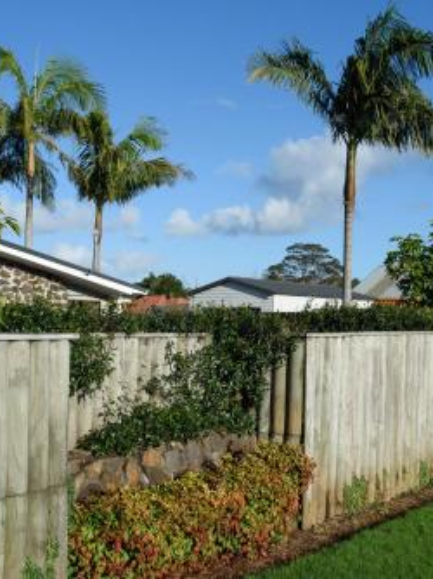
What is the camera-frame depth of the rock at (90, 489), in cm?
589.5
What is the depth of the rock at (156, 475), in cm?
640.8
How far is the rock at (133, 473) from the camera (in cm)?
622.9
